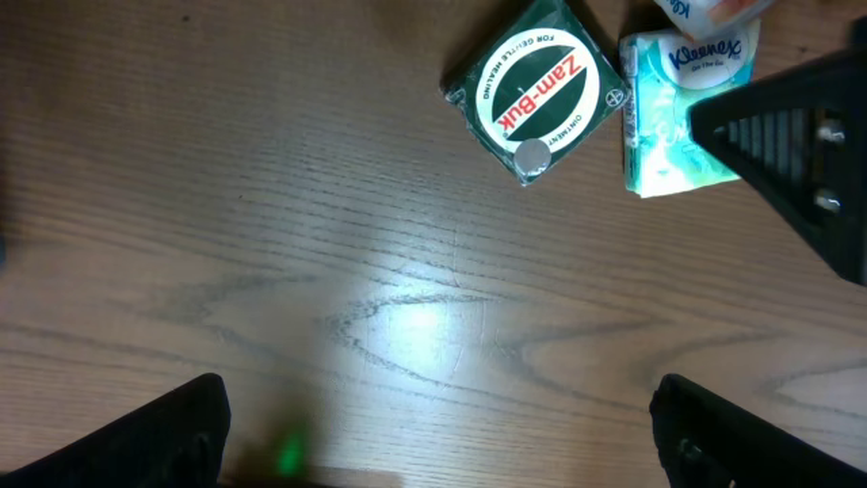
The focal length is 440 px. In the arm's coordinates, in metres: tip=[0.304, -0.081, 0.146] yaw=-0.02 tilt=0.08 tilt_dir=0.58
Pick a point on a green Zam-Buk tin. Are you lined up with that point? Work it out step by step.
Green Zam-Buk tin: at (537, 94)
Going straight down, the gripper lands at: (417, 189)
Offset right in the picture: about 0.053 m
Offset up in the picture: about 0.053 m
Picture right, in the arm's axes = (cos(yaw), sin(yaw)) = (cos(-0.02), sin(-0.02)) = (1.000, -0.020)
Picture up, in the arm's axes = (-sin(yaw), cos(yaw)) = (0.020, 1.000)
Move = offset right * picture right + offset up * picture up = 0.053 * (1.000, -0.020) + 0.053 * (0.020, 1.000) = (0.054, 0.052) m
New position = tip + move = (0.304, -0.081) + (0.054, 0.052) = (0.358, -0.029) m
Length of the move = sqrt(0.054^2 + 0.052^2) = 0.075 m
Lined up (within 0.02 m)? 0.075 >= 0.02, so no
